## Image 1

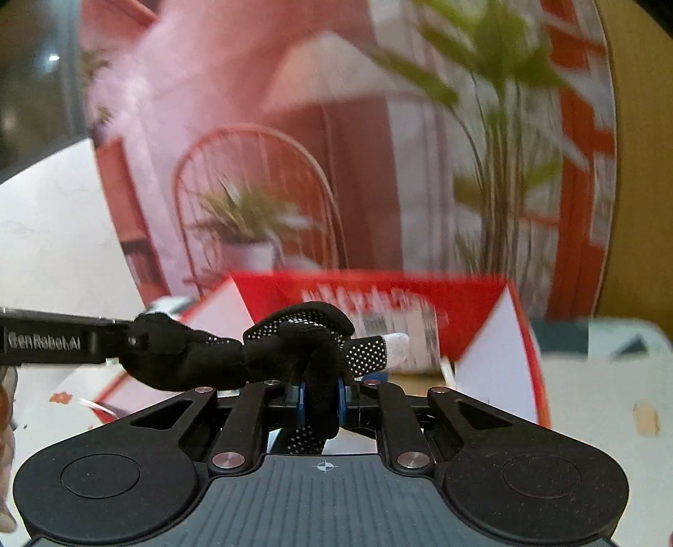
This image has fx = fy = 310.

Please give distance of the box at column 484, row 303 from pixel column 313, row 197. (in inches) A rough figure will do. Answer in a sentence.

Going straight from the box at column 484, row 303 to pixel column 313, row 197 covers 15 inches.

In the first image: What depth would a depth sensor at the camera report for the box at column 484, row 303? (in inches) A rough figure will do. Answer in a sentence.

The distance from the camera to the box at column 484, row 303 comes out to 10 inches.

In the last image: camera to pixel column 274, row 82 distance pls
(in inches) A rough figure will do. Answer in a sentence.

Pixel column 274, row 82 lies at roughly 18 inches from the camera.

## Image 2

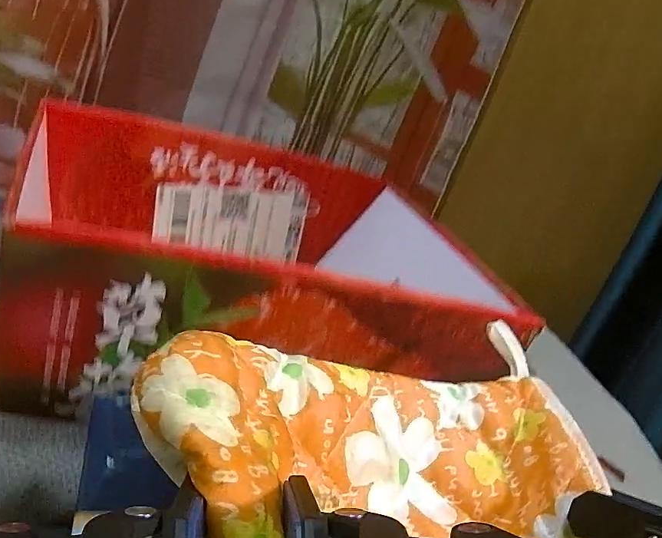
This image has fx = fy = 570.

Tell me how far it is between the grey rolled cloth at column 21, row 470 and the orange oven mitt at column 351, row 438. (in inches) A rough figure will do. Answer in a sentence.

The segment joining the grey rolled cloth at column 21, row 470 and the orange oven mitt at column 351, row 438 has a length of 5 inches.

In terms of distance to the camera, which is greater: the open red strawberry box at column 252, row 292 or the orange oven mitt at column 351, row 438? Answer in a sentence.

Given the open red strawberry box at column 252, row 292 and the orange oven mitt at column 351, row 438, the farther one from the lens is the open red strawberry box.

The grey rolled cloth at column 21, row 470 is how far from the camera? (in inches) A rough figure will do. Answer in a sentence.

The grey rolled cloth at column 21, row 470 lies at roughly 8 inches from the camera.

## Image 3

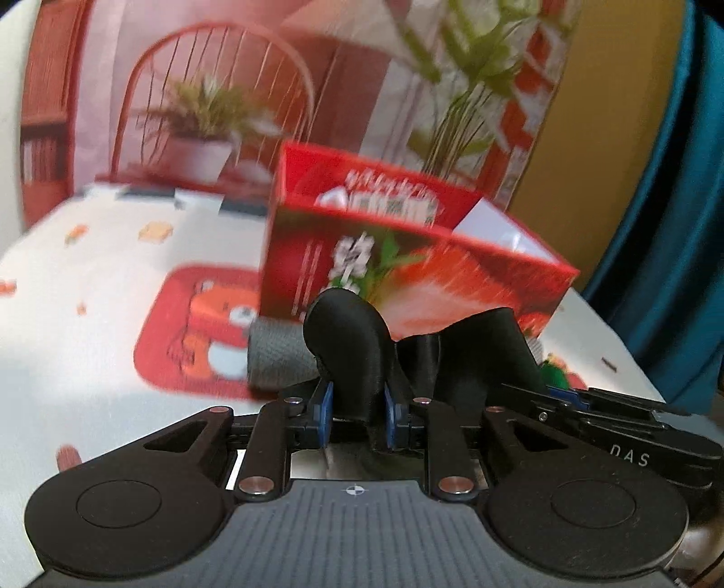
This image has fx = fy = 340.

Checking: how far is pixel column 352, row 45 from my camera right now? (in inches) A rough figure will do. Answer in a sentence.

Pixel column 352, row 45 lies at roughly 20 inches from the camera.

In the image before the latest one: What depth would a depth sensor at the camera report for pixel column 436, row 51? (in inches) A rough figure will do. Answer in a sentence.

The range from the camera to pixel column 436, row 51 is 28 inches.

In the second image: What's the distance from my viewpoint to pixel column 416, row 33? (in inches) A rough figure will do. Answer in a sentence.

The camera sees pixel column 416, row 33 at a depth of 28 inches.

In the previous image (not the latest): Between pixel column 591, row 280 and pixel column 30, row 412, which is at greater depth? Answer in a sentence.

Looking at pixel column 591, row 280 and pixel column 30, row 412, the one further back is pixel column 591, row 280.

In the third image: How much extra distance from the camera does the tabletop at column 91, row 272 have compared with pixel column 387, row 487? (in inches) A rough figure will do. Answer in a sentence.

From the viewpoint, the tabletop at column 91, row 272 is farther than pixel column 387, row 487 by approximately 8 inches.

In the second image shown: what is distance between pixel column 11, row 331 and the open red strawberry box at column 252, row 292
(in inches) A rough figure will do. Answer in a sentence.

Measured in 3D, the distance from pixel column 11, row 331 to the open red strawberry box at column 252, row 292 is 4 inches.

